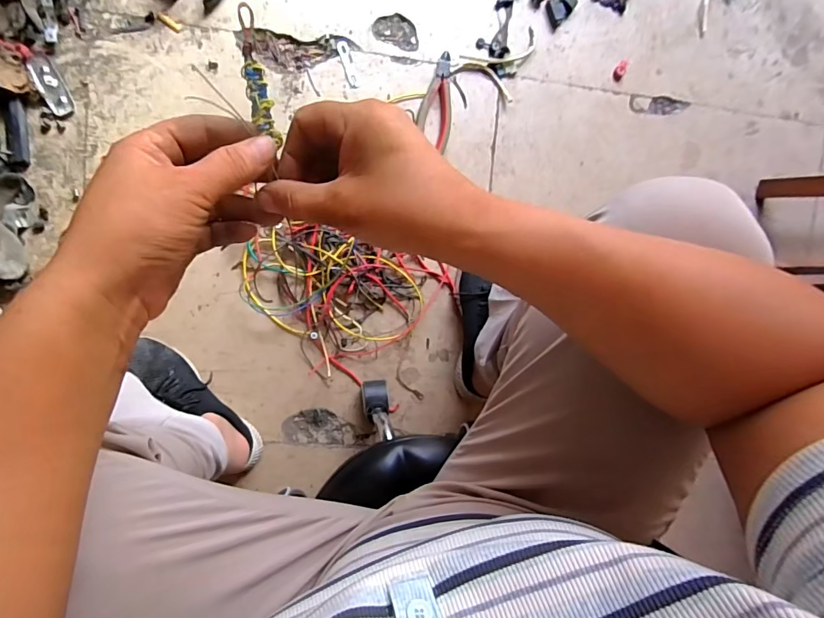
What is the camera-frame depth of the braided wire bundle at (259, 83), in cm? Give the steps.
Edge pixels: (244, 3), (278, 146)
Physical size parallel to the image plane ≈ 8.0 cm
Apparent size = √((278 - 244)² + (146 - 3)²) = 147 px
Focal length ≈ 450 px
Depth = focal length · physical size / apparent size = 450 · 8.0 / 147 = 24.5 cm
